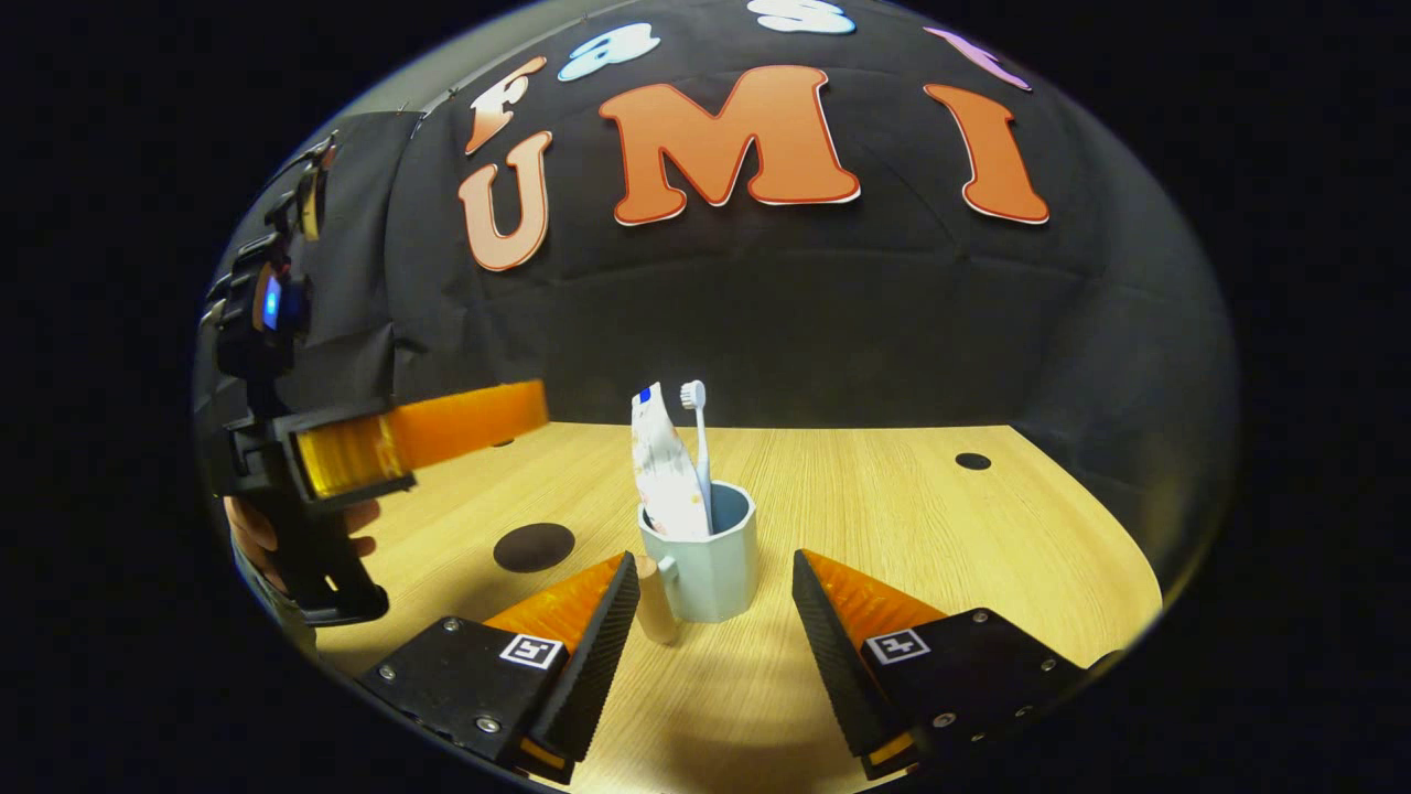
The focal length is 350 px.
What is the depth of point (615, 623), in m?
0.098
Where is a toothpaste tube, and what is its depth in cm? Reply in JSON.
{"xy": [668, 486], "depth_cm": 21.4}
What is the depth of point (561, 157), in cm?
41.2
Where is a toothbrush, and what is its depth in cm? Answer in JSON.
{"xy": [692, 389], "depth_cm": 24.7}
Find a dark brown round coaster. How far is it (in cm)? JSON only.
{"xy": [531, 549], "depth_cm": 30.8}
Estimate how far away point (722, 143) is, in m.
0.356
